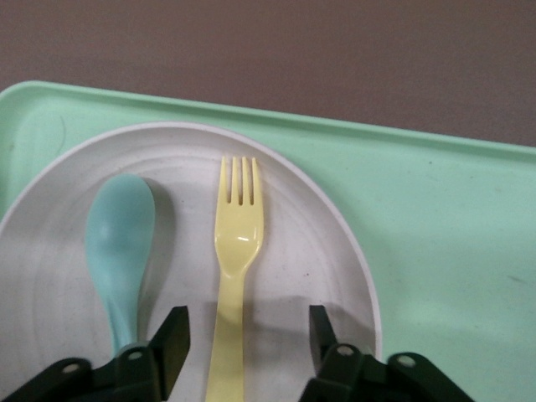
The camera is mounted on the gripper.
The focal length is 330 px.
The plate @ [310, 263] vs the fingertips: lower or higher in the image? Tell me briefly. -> In the image, the plate @ [310, 263] appears higher than the fingertips.
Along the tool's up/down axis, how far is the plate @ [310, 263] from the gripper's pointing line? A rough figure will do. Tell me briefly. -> Should be 3 cm up.
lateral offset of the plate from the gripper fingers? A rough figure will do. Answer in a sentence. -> It's 3 cm right.
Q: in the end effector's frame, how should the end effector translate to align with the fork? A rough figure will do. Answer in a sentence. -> 0 cm left and 5 cm up should do it.
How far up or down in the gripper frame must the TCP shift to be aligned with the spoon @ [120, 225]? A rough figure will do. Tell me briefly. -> Estimate: 5 cm up.
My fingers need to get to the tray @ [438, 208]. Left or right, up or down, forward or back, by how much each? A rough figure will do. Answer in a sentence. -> It needs 9 cm right, 6 cm up and 0 cm forward.
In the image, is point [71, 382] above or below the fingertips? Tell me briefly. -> In the image, point [71, 382] is below the fingertips.
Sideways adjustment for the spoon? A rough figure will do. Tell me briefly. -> 6 cm left.
